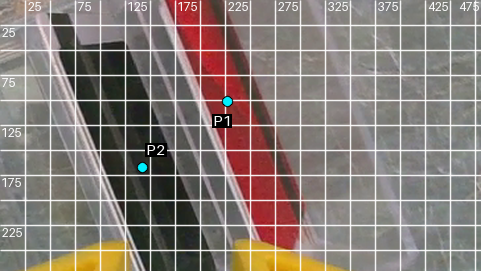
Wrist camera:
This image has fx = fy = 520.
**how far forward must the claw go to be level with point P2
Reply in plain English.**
The fingertips would come level with point P2 after a forward move of 0.059 m.

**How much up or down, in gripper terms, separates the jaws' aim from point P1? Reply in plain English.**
To line the gripper up with point P1 in its own frame, it must move 0.006 m up.

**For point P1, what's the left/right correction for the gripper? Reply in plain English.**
The lateral move that lines the hand up with point P1 is 0.012 m right.

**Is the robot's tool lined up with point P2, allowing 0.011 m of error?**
Nope

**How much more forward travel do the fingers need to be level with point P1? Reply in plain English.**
The remaining forward travel before the fingers are even with point P1 is 0.050 m.

